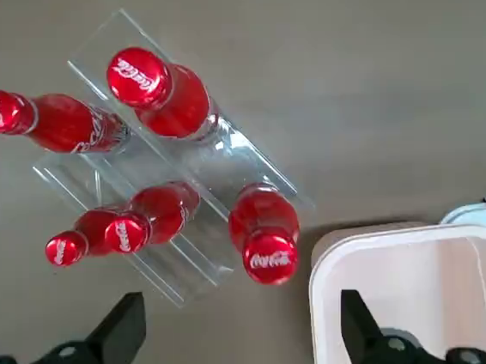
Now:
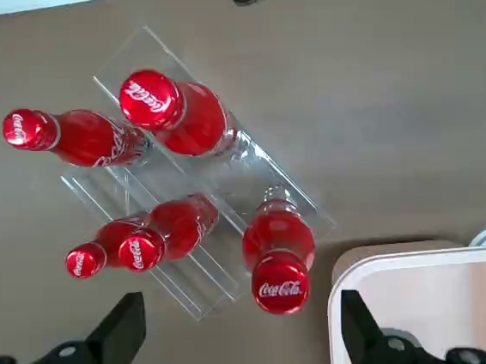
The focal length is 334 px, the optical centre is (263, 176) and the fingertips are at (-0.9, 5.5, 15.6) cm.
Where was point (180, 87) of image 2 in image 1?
[167, 66]
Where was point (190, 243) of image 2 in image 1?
[174, 227]
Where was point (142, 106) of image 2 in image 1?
[130, 84]
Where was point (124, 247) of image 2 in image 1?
[110, 230]
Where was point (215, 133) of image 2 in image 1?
[199, 115]
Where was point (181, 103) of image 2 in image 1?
[169, 82]
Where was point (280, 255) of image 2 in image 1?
[268, 230]
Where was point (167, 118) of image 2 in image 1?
[156, 96]
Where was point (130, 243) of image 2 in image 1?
[116, 226]
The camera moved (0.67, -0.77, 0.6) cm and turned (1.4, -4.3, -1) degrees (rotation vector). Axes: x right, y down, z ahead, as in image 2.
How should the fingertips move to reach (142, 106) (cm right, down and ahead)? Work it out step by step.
Same point in image 1: (130, 84)
Lens distortion: small
Without the rotation = (130, 84) rotated by (-1.4, 4.3, 1) degrees = (160, 93)
Disparity in x = 160 - 142 = 18 px
Pixels from centre = 160 - 263 = -103 px
Depth = (focal length * move right - pixels from centre * move ahead) / disparity = (334 * 0.67 - (-103) * 0.6) / 18 = (223.78 - (-61.8)) / 18 = 285.58 / 18 = 15.9 cm
Right of the camera = (x - centre x) * depth / focal length = (142 - 263) * 15.9 / 334 = -5.8 cm
Down from the camera = (y - centre y) * depth / focal length = (106 - 176) * 15.9 / 334 = -3.3 cm
Offset = (right, down, depth) - fingertips = (-5.8, -3.3, 15.9) - (-0.9, 5.5, 15.6) = (-4.9, -8.8, 0.3) cm
Between the fingers? no
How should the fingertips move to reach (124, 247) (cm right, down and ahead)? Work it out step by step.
Same point in image 1: (110, 230)
Lens distortion: small, but the parallax is too slight for a reliable depth
Depth by eye ≈ 22.0 cm
Right of the camera = (x - centre x) * depth / focal length = (124 - 263) * 22.0 / 334 = -9.2 cm
Down from the camera = (y - centre y) * depth / focal length = (247 - 176) * 22.0 / 334 = 4.7 cm
Offset = (right, down, depth) - fingertips = (-9.2, 4.7, 22.0) - (-0.9, 5.5, 15.6) = (-8.3, -0.8, 6.4) cm
Between the fingers? no
